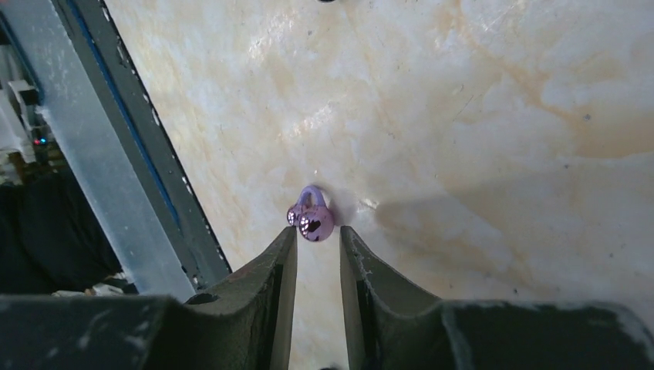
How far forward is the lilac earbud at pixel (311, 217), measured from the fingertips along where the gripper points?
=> 1.3 centimetres forward.
